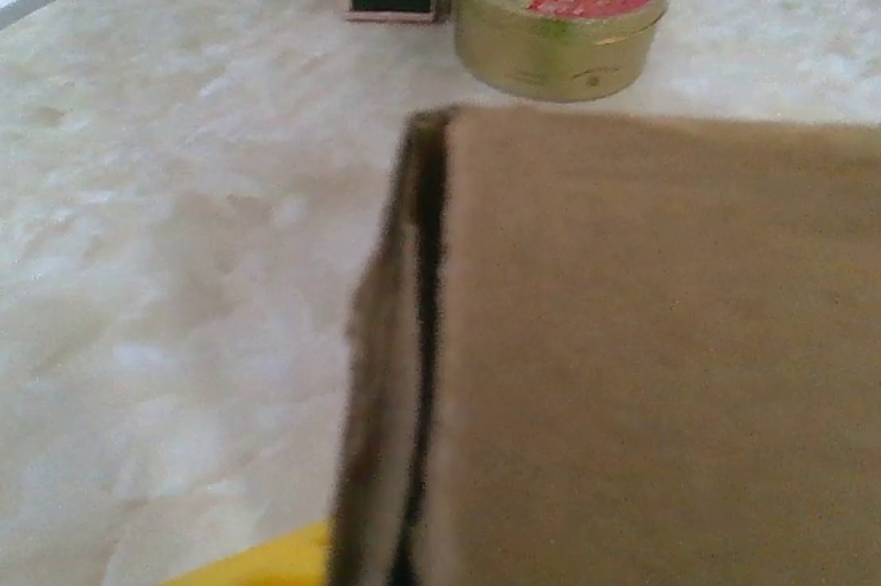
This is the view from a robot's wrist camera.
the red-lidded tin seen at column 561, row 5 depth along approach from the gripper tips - 228 mm
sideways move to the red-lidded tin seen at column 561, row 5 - 65 mm right
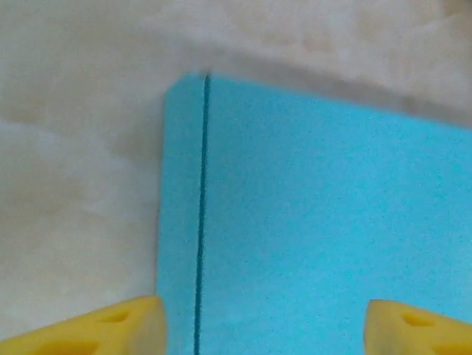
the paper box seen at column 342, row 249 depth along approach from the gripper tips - 64 mm
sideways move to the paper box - 30 mm right
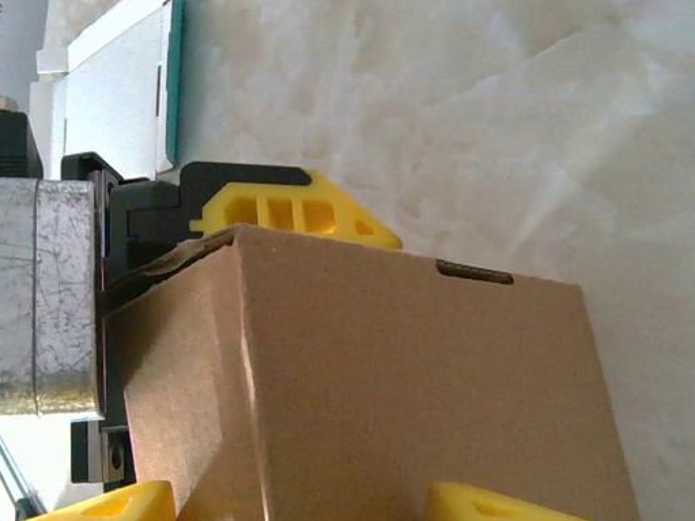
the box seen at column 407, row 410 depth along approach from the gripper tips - 15 mm
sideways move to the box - 20 mm right
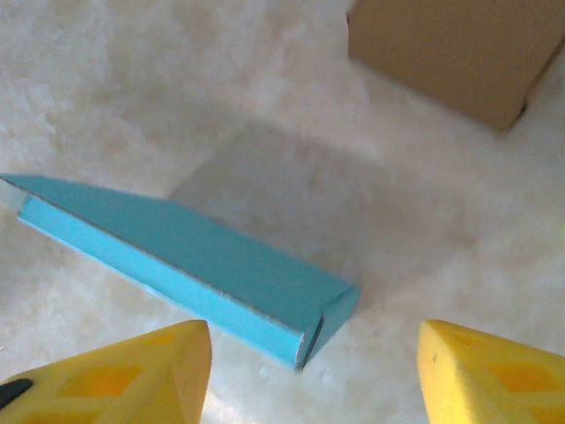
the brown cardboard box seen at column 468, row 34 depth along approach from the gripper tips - 229 mm
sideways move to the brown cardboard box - 113 mm right
